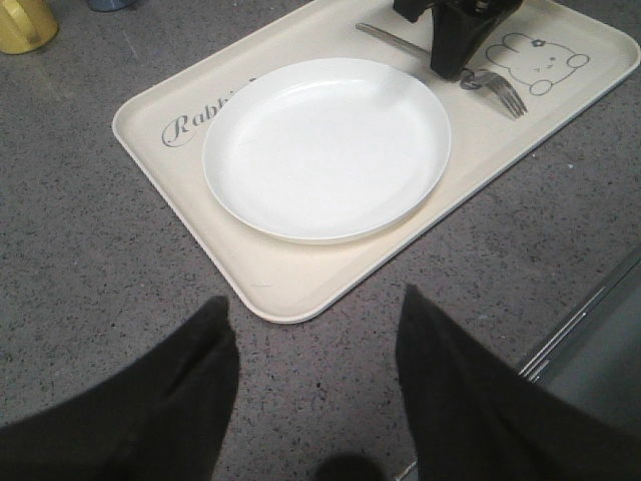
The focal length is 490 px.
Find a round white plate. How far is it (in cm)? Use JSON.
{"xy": [328, 147], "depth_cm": 37.9}
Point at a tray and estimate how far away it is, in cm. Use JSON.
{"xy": [285, 281], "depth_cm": 31.6}
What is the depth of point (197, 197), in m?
0.366
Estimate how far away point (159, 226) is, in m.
0.357
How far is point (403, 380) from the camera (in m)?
0.120
